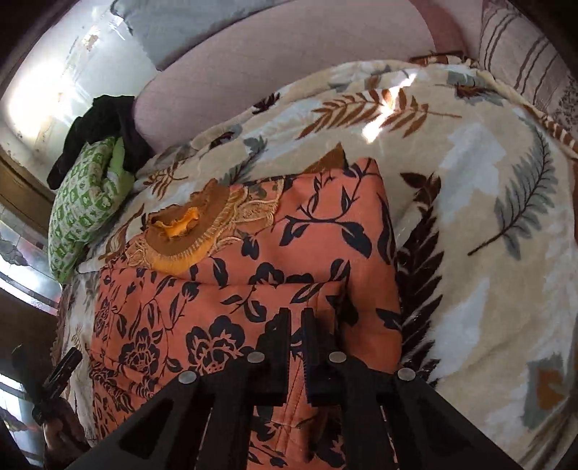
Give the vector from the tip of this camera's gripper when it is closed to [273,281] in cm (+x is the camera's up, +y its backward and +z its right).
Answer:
(1.6, -4.2, -1.7)

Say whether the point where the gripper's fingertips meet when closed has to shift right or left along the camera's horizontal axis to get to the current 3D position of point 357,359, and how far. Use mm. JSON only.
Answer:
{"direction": "right", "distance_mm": 23}

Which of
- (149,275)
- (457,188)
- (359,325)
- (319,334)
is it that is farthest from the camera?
(149,275)

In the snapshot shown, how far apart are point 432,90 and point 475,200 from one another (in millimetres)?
193

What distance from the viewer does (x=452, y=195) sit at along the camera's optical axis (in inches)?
5.69

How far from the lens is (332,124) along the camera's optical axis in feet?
0.779

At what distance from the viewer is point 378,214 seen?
131mm

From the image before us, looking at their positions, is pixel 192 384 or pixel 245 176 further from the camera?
pixel 245 176

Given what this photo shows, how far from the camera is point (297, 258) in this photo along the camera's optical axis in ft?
0.545

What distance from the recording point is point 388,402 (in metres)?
0.061

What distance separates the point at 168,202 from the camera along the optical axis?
31.9cm

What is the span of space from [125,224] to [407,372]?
52.3 centimetres

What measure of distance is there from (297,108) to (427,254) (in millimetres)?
266

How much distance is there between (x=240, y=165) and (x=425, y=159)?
0.222m

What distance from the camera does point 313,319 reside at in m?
0.105

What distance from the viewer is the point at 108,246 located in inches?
14.47

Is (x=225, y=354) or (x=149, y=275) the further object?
(x=149, y=275)

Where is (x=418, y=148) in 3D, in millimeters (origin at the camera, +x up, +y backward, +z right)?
(102, -171, 120)

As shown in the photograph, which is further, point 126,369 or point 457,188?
point 126,369

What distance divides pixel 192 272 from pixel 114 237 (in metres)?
0.331

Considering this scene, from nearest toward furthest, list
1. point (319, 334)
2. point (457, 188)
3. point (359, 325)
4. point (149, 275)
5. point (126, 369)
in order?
point (319, 334) < point (359, 325) < point (457, 188) < point (126, 369) < point (149, 275)

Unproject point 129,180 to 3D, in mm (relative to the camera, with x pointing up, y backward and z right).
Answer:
(173, -393, -382)

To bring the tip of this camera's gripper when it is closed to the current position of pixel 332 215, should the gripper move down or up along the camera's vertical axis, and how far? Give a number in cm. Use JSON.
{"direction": "up", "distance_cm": 6.4}

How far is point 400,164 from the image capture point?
177 millimetres

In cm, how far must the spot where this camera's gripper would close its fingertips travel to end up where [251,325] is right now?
4.0

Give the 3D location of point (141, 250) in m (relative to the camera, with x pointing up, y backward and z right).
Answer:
(0.006, -0.282, -0.232)

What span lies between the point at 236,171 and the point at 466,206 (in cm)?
26.1
